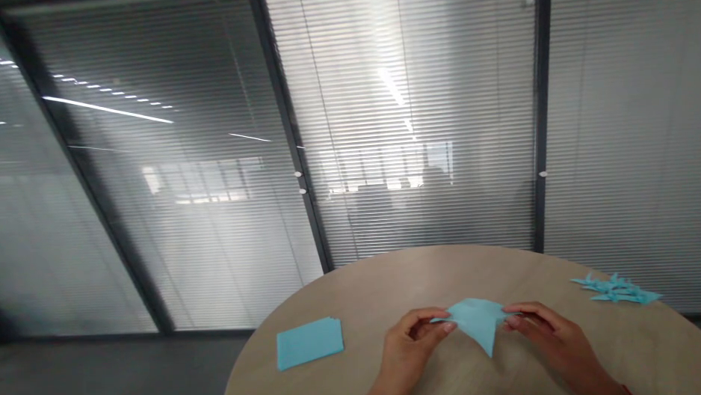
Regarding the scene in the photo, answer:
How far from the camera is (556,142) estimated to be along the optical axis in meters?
0.891

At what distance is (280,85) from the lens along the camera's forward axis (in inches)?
46.97

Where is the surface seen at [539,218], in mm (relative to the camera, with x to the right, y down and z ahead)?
(889, 125, 951)

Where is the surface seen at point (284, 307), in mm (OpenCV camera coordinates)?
(-153, 350, 605)

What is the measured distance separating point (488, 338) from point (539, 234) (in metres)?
1.053

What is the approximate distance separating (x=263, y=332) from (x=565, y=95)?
4.808 ft

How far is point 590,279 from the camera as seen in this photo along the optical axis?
429 millimetres

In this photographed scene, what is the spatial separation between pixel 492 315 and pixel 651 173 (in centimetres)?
130.6

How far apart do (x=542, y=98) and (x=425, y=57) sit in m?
1.292

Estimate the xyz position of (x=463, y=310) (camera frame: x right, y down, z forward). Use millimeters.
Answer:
(144, 198, 274)

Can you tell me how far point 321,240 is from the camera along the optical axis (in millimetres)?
1317

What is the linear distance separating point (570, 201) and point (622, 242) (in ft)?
1.180

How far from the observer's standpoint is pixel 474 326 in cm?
24.8

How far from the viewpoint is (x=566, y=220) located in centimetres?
90.0

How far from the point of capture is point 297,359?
41.4cm

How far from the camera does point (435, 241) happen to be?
1.787m

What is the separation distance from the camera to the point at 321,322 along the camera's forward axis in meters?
0.511
